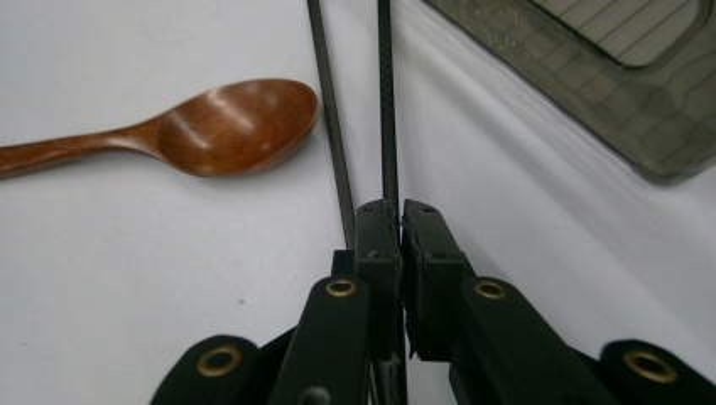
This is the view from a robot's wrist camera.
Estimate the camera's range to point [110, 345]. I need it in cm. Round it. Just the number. 12
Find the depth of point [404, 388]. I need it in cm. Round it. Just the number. 9
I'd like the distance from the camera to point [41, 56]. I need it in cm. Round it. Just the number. 18
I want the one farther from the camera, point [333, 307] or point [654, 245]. point [654, 245]
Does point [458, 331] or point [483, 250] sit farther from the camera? point [483, 250]
